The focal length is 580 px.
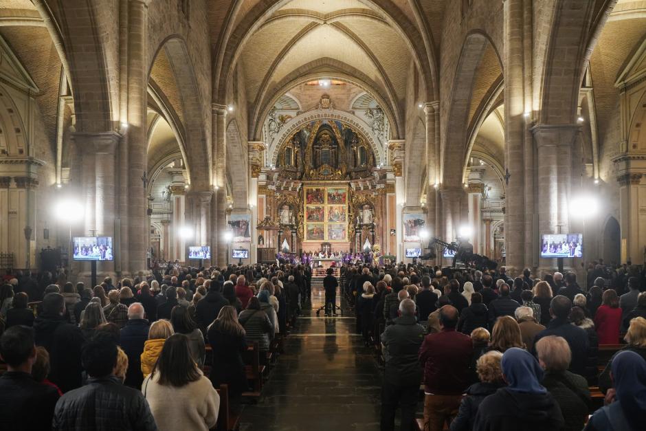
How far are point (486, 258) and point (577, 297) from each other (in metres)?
11.0

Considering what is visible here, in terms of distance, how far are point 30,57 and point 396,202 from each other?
21.3m

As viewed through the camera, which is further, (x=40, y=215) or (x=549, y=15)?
(x=40, y=215)

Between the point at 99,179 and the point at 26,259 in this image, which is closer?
the point at 99,179

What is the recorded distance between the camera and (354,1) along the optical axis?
89.5 ft

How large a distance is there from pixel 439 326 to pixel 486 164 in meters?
35.5

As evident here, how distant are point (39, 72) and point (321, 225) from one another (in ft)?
89.2

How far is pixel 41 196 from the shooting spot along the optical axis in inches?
845

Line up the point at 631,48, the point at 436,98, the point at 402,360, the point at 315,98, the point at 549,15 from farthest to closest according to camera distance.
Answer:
the point at 315,98, the point at 436,98, the point at 631,48, the point at 549,15, the point at 402,360

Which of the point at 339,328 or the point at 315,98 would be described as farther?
the point at 315,98

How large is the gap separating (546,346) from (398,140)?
98.9 ft

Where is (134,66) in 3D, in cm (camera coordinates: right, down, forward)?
(-431, -341, 1327)

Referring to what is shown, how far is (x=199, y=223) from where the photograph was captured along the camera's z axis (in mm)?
23141

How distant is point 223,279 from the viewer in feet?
46.9

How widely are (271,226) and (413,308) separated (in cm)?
3157

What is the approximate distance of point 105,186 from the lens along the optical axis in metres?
12.9

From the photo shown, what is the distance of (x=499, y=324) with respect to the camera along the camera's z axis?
4.23 metres

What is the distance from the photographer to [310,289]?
23047 millimetres

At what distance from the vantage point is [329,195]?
1777 inches

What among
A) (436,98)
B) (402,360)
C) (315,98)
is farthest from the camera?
(315,98)

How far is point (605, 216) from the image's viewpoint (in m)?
21.9

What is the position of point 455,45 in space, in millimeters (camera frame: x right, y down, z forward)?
(4624, -5903, 20188)

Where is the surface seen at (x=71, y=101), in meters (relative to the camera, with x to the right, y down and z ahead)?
(-6.83, -3.09, 15.74)
